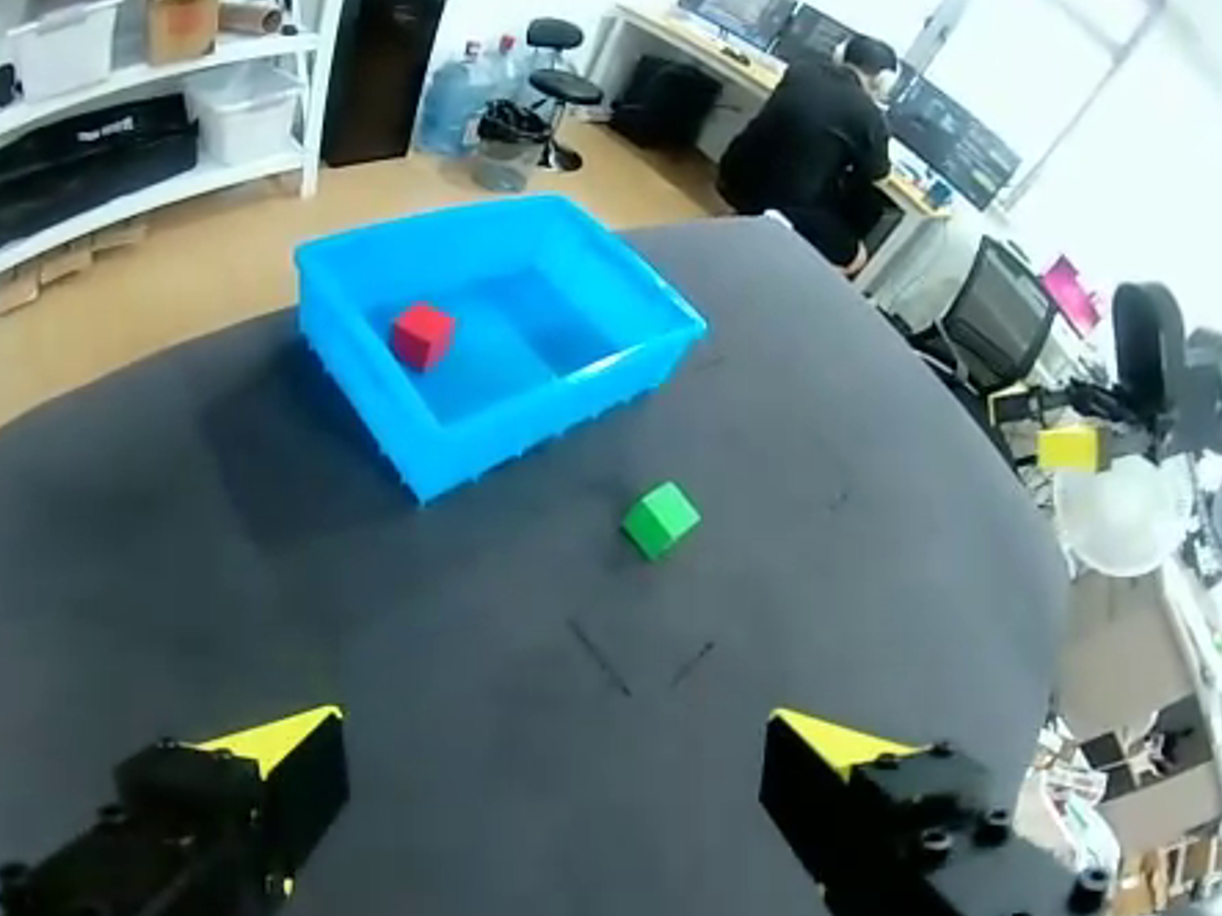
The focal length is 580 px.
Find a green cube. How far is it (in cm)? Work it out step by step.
Location: (663, 520)
Endpoints: (629, 545), (685, 499)
Size in pixels = sqrt((685 - 629)**2 + (545 - 499)**2) = 72 px
Actual size ~ 4.3 cm
Depth = focal length * actual size / size in pixels = 580 * 4.3 / 72 = 34.6 cm
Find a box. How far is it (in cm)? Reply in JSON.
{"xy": [528, 417], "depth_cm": 30.6}
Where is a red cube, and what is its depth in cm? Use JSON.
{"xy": [423, 335], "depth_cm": 34.1}
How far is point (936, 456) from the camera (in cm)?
55.1
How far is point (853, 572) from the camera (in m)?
0.41
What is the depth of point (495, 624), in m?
0.30
